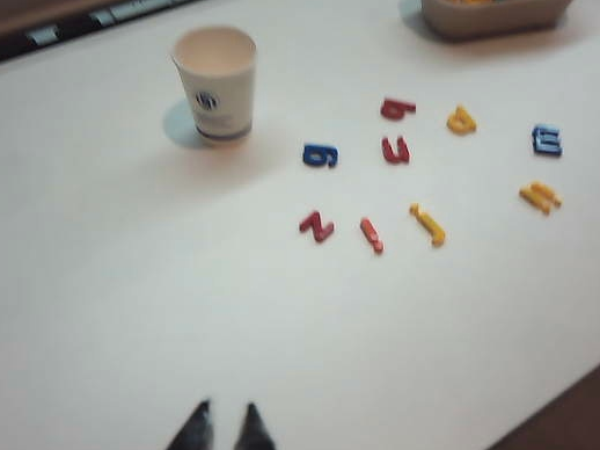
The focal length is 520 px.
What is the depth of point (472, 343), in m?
0.365
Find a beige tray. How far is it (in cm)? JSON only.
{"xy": [456, 20], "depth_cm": 56.1}
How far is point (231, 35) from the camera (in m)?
0.463
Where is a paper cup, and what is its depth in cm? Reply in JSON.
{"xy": [214, 56], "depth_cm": 47.5}
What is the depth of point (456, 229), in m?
0.427
